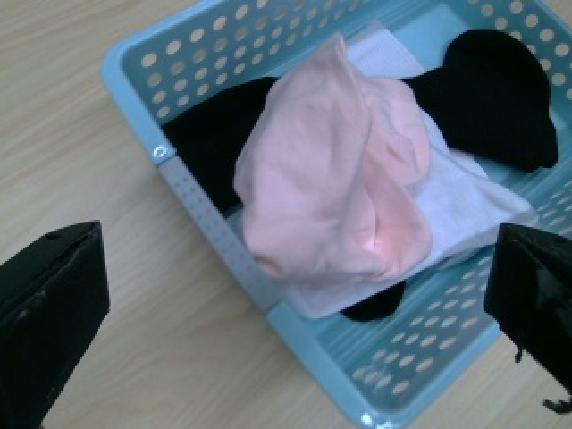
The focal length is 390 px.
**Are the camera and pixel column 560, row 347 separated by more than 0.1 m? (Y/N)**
N.

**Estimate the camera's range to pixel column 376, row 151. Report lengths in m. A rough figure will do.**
0.23 m.

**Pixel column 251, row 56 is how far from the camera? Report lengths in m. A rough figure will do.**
0.26 m.

